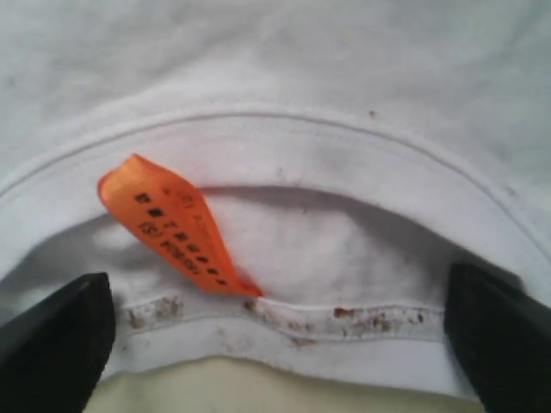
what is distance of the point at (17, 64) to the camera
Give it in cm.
11.6
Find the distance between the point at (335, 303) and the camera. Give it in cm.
12.2
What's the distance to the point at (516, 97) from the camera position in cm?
10.8
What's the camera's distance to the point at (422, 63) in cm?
10.7
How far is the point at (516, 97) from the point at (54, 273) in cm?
13.5
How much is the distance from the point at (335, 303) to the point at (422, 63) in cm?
6.9
